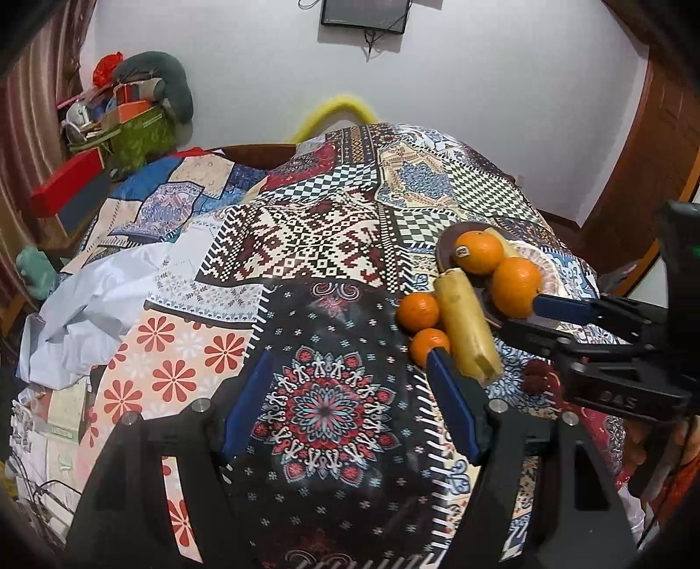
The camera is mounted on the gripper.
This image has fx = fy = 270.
### What is the depth value of the point at 240,219?
1: 31.8 cm
2: 52.9 cm
1

### Can you tell me which is farther away, the point at 297,440 or the point at 508,219?
1: the point at 508,219
2: the point at 297,440
1

### How far from the camera would you say the point at 327,104 is?
1: 118.9 cm
2: 61.0 cm
1

### Does the point at 506,219 lie beyond 110 cm of the camera?
1: No
2: Yes
1

### Report the depth value at the point at 223,135.
1: 125.4 cm
2: 202.3 cm
1

### What's the depth to the point at 446,384?
1: 8.7 cm
2: 4.2 cm
1

